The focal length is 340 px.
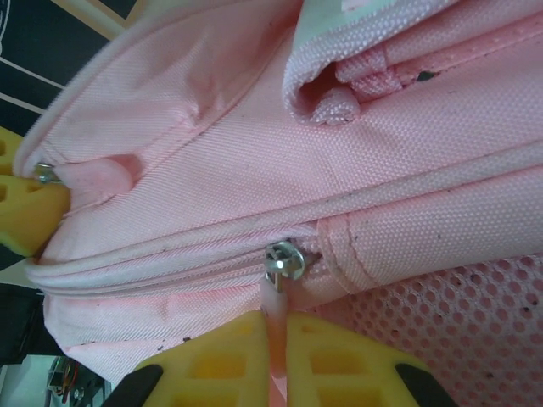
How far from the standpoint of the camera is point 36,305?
41.7cm

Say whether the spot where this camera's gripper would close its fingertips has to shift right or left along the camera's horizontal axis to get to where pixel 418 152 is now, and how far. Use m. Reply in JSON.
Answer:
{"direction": "right", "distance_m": 0.030}

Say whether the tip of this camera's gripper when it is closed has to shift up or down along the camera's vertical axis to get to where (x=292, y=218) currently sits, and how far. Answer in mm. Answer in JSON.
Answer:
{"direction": "up", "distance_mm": 31}

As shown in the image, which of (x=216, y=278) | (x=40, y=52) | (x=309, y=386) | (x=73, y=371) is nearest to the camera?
(x=309, y=386)

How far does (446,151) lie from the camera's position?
0.233 ft

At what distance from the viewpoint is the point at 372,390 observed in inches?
2.26

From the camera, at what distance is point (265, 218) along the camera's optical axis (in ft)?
0.30

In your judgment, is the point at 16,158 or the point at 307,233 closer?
the point at 307,233

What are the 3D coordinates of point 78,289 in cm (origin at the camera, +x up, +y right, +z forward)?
(-3.4, -7.9, 13.6)

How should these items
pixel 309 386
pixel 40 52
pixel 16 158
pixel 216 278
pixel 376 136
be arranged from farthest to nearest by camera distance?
1. pixel 40 52
2. pixel 16 158
3. pixel 216 278
4. pixel 376 136
5. pixel 309 386

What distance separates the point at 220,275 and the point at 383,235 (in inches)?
2.02

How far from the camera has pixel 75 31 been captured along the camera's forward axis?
0.53 meters

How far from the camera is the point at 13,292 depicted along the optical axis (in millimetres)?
396

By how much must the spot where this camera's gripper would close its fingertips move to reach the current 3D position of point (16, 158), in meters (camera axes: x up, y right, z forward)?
(0.055, -0.110, 0.048)

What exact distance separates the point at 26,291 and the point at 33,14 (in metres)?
0.41

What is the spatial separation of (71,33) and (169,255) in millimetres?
588

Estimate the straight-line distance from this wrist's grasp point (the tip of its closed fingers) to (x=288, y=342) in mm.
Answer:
20

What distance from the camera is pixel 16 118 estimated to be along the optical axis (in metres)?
0.56

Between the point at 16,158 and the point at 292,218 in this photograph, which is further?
the point at 16,158

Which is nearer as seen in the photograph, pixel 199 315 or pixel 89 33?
pixel 199 315

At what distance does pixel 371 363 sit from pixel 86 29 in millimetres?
648

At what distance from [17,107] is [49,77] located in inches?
2.93

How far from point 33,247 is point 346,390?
152 millimetres

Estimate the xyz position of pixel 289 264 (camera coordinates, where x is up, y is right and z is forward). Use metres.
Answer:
(-0.014, 0.005, 0.084)

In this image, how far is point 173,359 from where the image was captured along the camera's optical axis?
0.217 ft

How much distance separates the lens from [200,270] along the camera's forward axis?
0.348 ft

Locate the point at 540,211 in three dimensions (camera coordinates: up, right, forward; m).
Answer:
(-0.001, 0.053, 0.066)
